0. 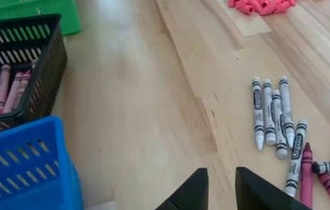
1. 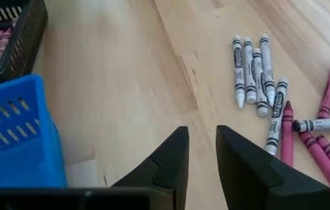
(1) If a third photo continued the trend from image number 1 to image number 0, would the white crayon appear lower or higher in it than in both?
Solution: Lower.
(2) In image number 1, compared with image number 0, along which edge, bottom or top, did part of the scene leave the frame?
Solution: Top.
